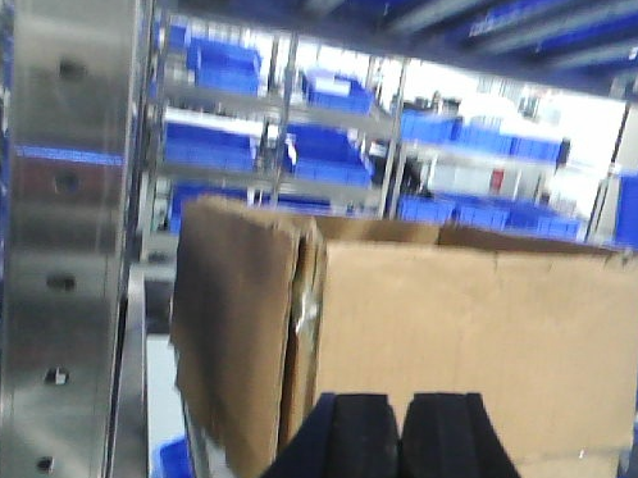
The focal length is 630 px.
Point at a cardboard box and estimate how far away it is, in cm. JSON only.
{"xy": [296, 306], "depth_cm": 38.1}
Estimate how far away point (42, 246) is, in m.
0.306
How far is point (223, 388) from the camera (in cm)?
47.2
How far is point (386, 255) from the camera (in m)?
0.404
